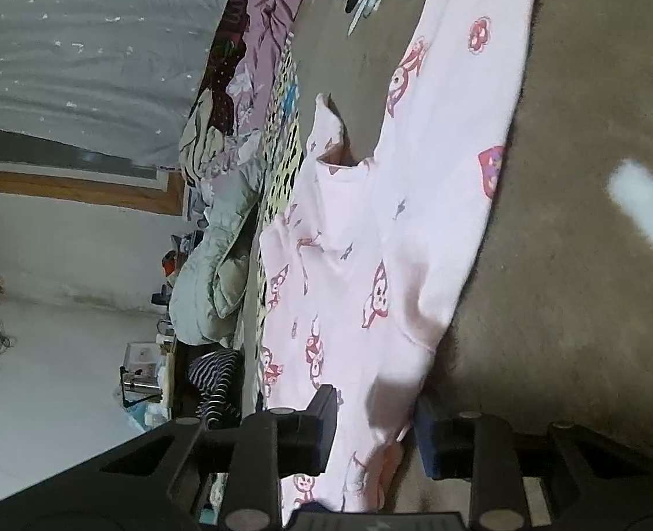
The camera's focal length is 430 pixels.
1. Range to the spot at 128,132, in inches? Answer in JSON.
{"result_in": 67.4}
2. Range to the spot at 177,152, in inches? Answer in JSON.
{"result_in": 71.0}
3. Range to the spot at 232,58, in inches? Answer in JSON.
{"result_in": 62.0}
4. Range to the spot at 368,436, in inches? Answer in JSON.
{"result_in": 6.4}
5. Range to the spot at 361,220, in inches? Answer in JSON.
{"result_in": 9.4}
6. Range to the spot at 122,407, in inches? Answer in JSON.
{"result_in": 71.9}
